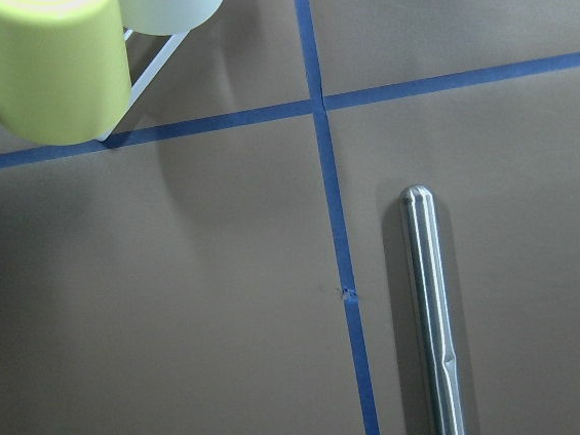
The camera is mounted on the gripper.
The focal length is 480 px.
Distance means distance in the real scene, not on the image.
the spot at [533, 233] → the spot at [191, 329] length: 25.0 cm
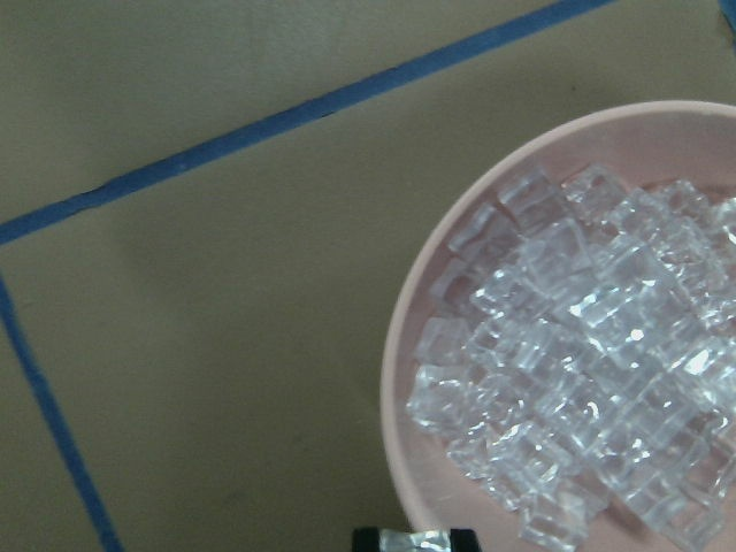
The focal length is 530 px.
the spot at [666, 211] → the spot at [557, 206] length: 4.8 cm
